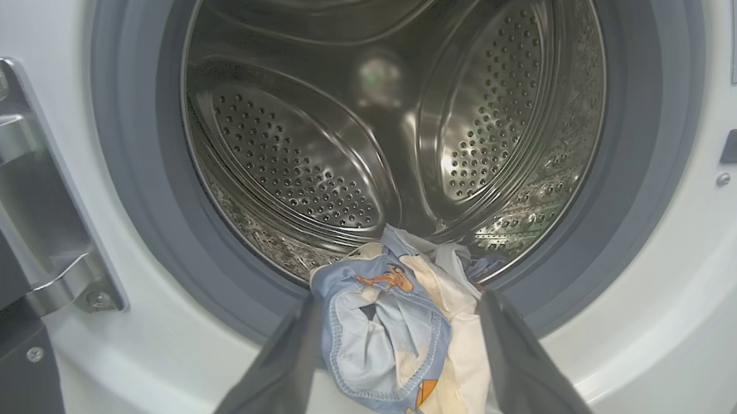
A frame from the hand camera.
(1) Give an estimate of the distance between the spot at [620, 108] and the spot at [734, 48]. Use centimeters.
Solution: They're about 7.0cm apart.
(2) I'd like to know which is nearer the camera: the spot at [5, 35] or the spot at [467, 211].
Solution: The closer one is the spot at [5, 35].
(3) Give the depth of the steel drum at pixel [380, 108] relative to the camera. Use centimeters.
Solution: It's about 56.5cm away.
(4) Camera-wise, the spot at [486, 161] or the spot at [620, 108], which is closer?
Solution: The spot at [620, 108], it seems.
